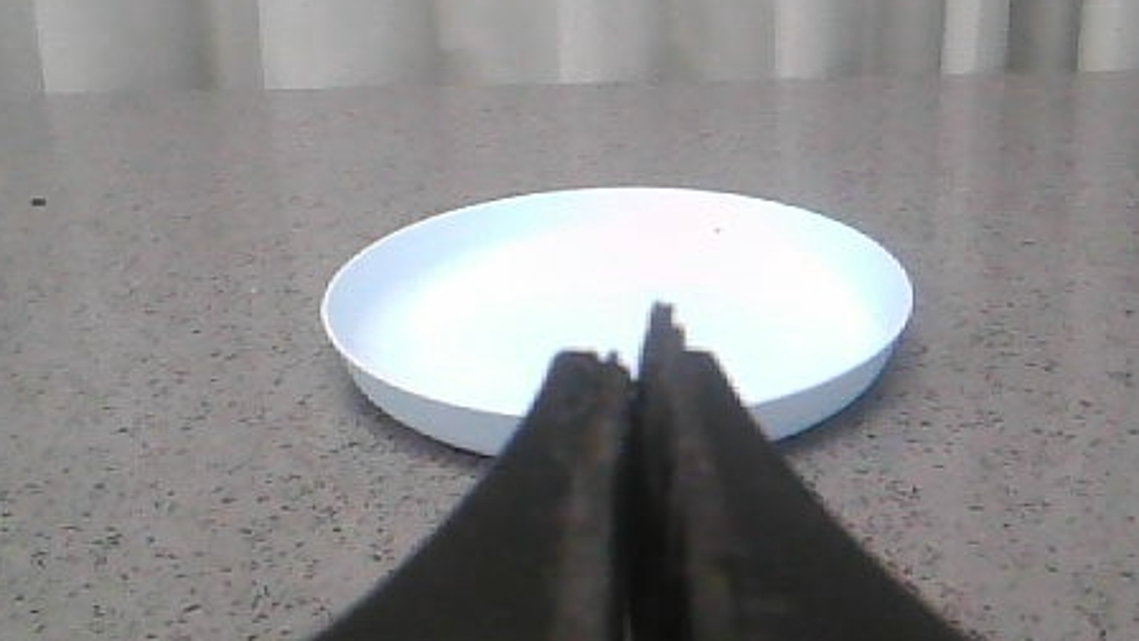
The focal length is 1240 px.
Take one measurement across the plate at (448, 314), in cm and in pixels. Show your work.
True span ≈ 17.7 cm
Opposite edges: (327, 331), (911, 300)
Span in pixels = √((911 - 327)² + (331 - 300)²) = 585 px
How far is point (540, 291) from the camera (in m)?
0.437
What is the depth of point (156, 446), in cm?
34.2
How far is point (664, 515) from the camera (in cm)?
9.5
